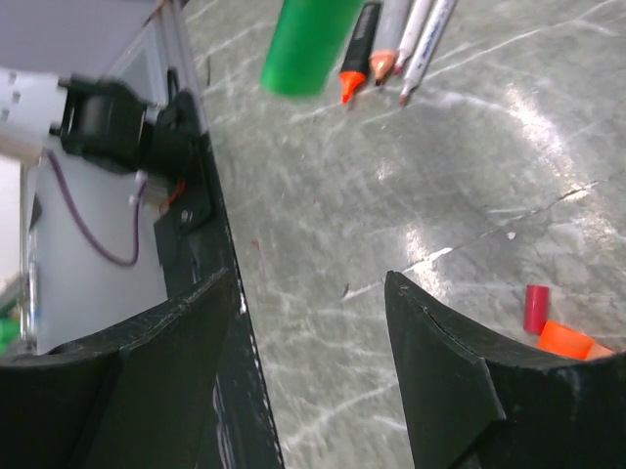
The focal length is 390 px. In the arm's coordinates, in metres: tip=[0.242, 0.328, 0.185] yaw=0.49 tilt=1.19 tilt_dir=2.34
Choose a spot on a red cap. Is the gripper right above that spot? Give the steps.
Red cap: at (535, 310)
Going straight down, the gripper lands at: (445, 300)
Gap right in the image ≈ 0.060 m
Gap up in the image ≈ -0.008 m
Image right, in the arm's axes = (cos(yaw), sin(yaw)) = (cos(0.49), sin(0.49)) = (0.882, 0.471)
Image up, in the arm's axes = (-sin(yaw), cos(yaw)) = (-0.471, 0.882)
Move = gap right × image right + gap up × image up = 0.060 × (0.882, 0.471) + (-0.008) × (-0.471, 0.882) = (0.057, 0.021) m
Target = tip + move = (0.242, 0.328) + (0.057, 0.021) = (0.299, 0.349) m
Length of the move = √(0.057² + 0.021²) = 0.061 m
Lined up (within 0.02 m)? 0.061 ≥ 0.02, so no
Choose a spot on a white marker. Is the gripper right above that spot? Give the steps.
White marker: at (437, 24)
Going straight down, the gripper lands at: (445, 300)
Gap right in the image ≈ 0.015 m (measured parallel to the ground, though from here the point appears left of the landing spot)
Gap up in the image ≈ 0.223 m
Image right, in the arm's axes = (cos(yaw), sin(yaw)) = (cos(0.49), sin(0.49)) = (0.882, 0.471)
Image up, in the arm's axes = (-sin(yaw), cos(yaw)) = (-0.471, 0.882)
Move = gap right × image right + gap up × image up = 0.015 × (0.882, 0.471) + 0.223 × (-0.471, 0.882) = (-0.092, 0.204) m
Target = tip + move = (0.242, 0.328) + (-0.092, 0.204) = (0.150, 0.532) m
Length of the move = √((-0.092)² + 0.204²) = 0.224 m
Lined up (within 0.02 m)? 0.224 ≥ 0.02, so no
